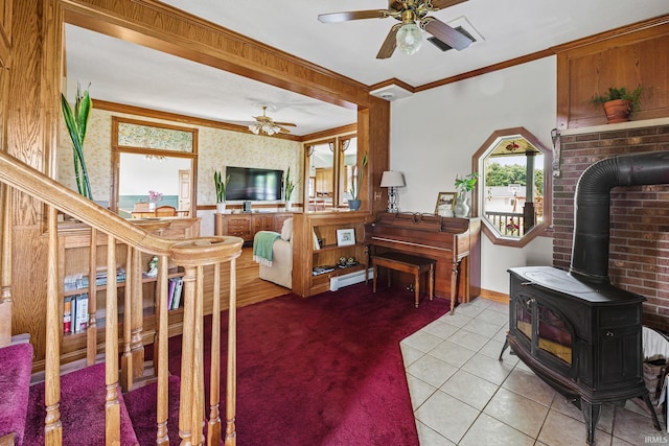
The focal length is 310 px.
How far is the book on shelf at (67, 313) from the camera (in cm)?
220.7
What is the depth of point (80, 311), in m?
2.228
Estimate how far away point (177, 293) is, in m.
2.727
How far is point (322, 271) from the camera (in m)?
3.939
